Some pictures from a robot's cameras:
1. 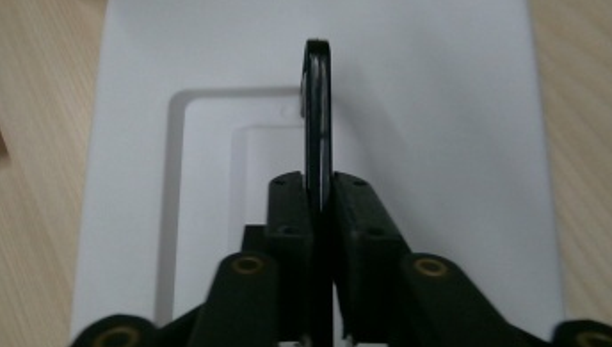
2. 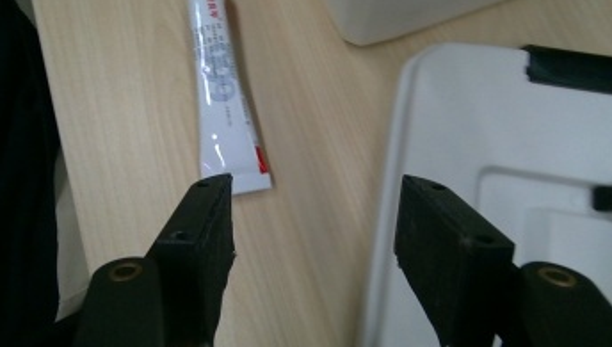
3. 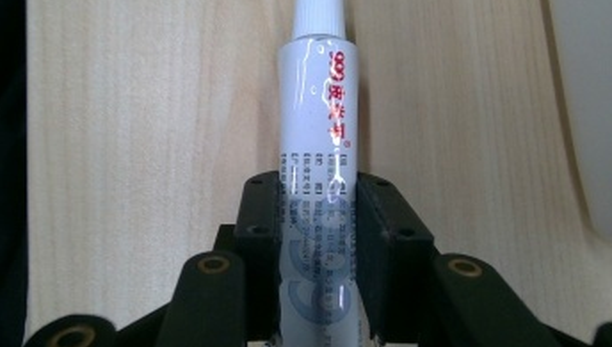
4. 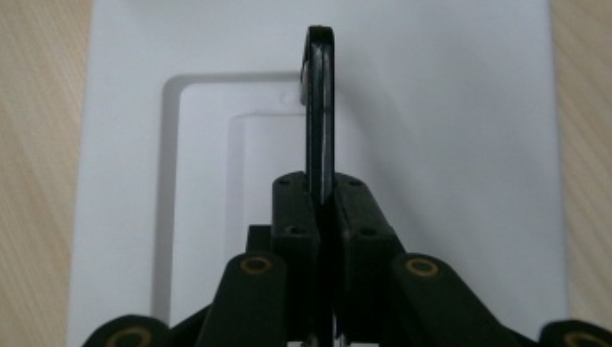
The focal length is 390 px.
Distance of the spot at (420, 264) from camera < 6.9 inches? yes
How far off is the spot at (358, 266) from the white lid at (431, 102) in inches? 3.0 inches
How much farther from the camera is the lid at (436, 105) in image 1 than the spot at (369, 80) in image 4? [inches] 0.8 inches
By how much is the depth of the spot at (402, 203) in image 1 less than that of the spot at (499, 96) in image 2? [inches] 1.6 inches
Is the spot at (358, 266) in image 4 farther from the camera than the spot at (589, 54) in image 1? no
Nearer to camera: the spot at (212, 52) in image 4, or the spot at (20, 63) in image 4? the spot at (212, 52) in image 4
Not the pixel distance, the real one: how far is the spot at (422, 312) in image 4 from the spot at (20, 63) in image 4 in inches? 8.0 inches
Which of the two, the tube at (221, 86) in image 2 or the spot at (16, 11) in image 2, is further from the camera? the spot at (16, 11) in image 2
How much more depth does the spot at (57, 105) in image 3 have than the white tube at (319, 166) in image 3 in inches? 1.4 inches
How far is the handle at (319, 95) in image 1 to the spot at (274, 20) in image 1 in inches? 2.9 inches
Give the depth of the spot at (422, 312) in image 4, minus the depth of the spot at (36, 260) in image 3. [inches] -2.0 inches
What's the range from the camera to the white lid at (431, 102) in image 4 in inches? 5.1 inches
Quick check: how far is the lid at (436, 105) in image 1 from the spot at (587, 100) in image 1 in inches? 3.0 inches
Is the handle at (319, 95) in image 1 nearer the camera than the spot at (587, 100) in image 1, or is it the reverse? the handle at (319, 95) in image 1
